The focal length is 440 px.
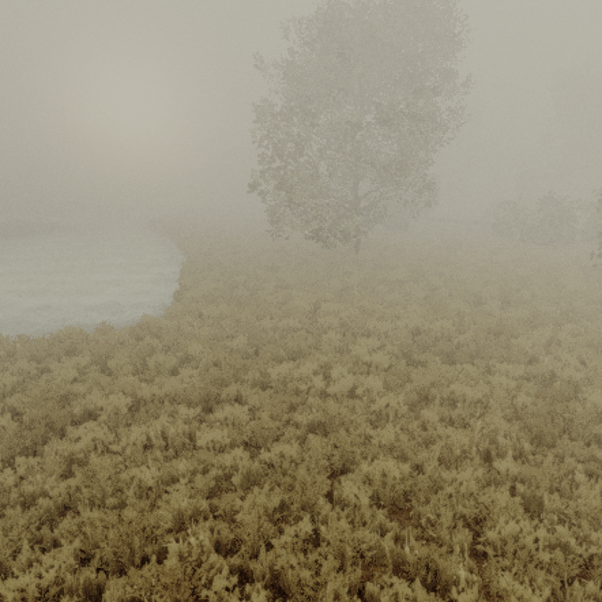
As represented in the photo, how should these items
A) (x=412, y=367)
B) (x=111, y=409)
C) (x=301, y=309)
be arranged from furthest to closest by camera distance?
(x=301, y=309), (x=412, y=367), (x=111, y=409)

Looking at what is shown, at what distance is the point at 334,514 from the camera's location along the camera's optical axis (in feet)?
18.5

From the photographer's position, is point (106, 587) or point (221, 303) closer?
point (106, 587)

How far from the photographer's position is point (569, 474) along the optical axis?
5.82 m

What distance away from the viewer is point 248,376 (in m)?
9.63

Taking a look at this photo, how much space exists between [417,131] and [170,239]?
26.4 m

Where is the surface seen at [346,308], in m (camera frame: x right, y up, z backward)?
(1.55, -0.22, -14.29)

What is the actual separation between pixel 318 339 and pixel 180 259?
1862cm

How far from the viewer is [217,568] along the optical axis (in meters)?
5.08

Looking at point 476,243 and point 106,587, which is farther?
point 476,243

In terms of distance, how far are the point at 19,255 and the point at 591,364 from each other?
1364 inches

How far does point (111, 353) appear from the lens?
1112cm

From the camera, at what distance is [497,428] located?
7182 mm

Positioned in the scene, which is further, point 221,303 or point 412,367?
point 221,303

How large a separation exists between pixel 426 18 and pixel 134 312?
64.4 feet

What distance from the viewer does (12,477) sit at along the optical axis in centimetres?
628

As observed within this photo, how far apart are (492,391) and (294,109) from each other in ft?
54.7

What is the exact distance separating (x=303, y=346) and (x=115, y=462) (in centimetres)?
503

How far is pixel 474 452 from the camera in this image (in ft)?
21.8

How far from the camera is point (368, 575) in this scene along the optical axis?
5.11m

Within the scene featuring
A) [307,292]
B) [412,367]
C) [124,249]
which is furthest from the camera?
[124,249]
